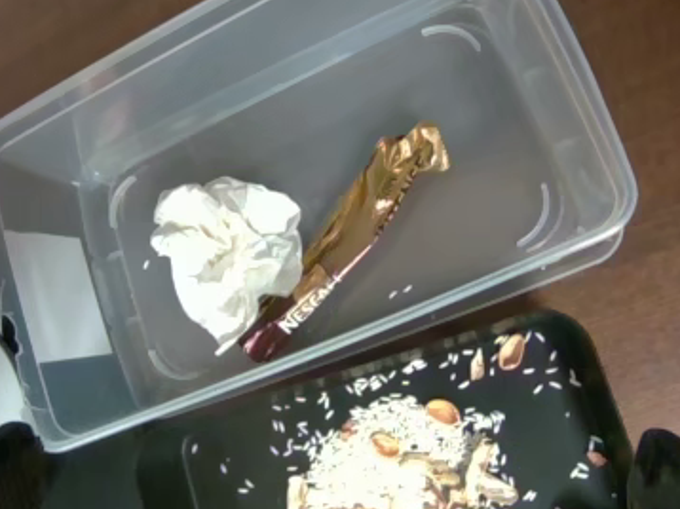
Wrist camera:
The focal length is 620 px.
In order to align with the white tissue, should the arm translate left or right?
Answer: Left.
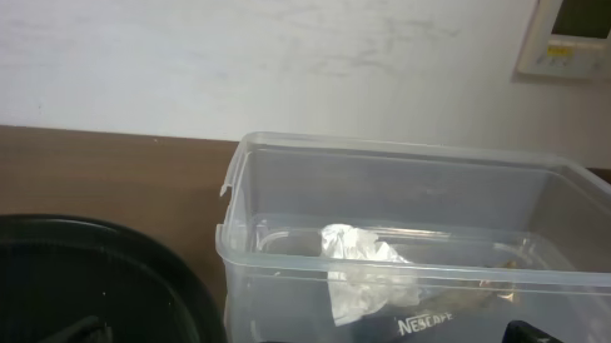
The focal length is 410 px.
In order to align with the white tissue, should the arm translate left or right?
Answer: Right.
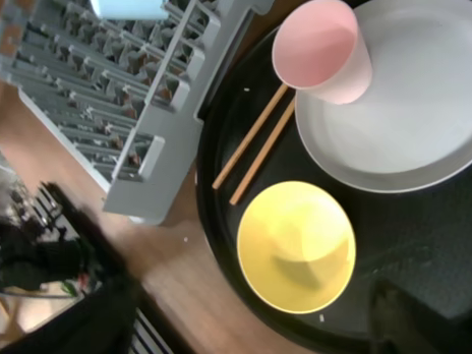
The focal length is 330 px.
In order to align with the pink cup, should the arm translate left or right?
Answer: Right.
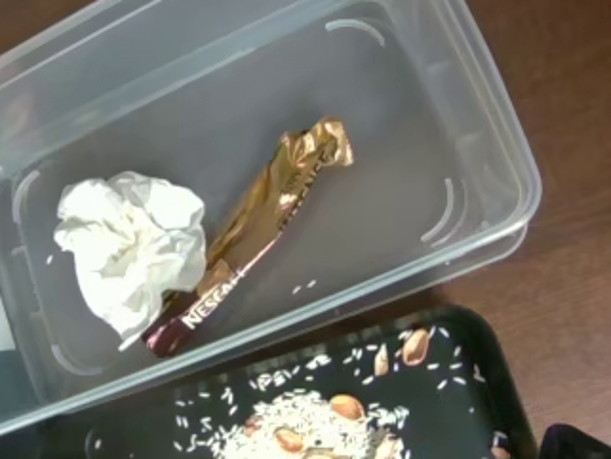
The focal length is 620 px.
In order to align with the white tissue, should the arm translate left or right?
Answer: Left.
